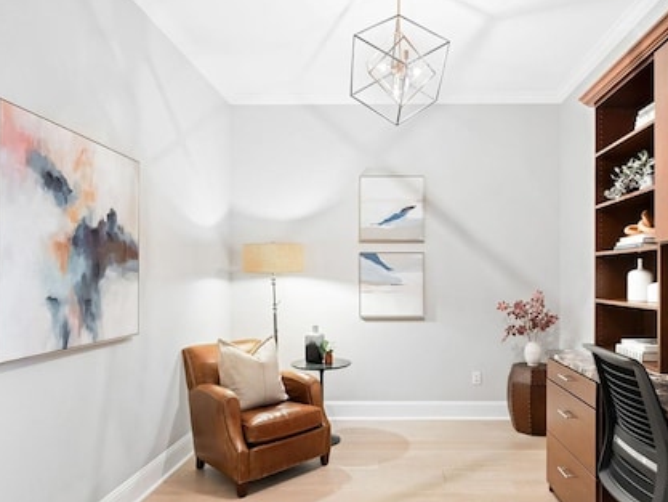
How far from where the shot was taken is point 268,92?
4.55m

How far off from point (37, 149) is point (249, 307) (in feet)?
8.65

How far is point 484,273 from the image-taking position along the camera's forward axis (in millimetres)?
4398

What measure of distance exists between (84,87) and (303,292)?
2.46 m

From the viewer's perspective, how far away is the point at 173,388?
11.4 feet

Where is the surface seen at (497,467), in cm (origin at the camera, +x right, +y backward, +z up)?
(109, -322, -144)

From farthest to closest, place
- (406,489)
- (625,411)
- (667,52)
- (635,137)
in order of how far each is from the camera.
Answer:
1. (406,489)
2. (635,137)
3. (667,52)
4. (625,411)

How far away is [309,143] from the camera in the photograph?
4646mm

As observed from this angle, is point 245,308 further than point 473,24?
Yes

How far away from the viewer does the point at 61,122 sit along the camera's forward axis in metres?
2.41

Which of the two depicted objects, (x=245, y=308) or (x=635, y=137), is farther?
(x=245, y=308)

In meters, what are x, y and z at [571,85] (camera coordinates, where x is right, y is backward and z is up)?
(1.95, -4.05, 1.35)

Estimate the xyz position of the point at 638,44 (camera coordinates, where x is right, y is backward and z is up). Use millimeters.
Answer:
(1437, -2300, 973)

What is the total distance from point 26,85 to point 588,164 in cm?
347

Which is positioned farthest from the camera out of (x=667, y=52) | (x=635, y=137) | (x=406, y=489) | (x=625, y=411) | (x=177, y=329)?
(x=177, y=329)

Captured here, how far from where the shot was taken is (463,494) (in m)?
2.84

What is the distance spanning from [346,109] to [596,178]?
2.38 metres

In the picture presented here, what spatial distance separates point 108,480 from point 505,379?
3122 mm

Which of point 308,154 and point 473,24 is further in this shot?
point 308,154

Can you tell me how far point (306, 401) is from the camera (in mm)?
3456

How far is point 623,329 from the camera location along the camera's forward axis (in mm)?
2767

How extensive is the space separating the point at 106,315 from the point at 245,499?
1.29 metres

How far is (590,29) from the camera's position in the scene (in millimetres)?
3206
